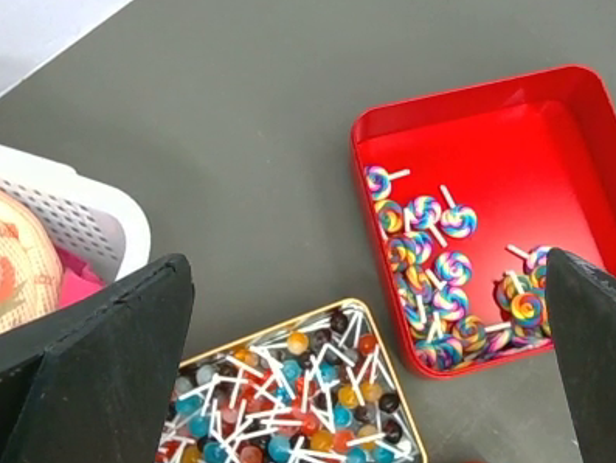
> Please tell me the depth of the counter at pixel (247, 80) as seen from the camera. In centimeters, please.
49.0 cm
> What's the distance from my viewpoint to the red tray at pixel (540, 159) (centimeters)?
44.9 cm
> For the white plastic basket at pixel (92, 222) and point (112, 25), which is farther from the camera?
point (112, 25)
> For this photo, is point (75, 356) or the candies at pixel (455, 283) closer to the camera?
point (75, 356)
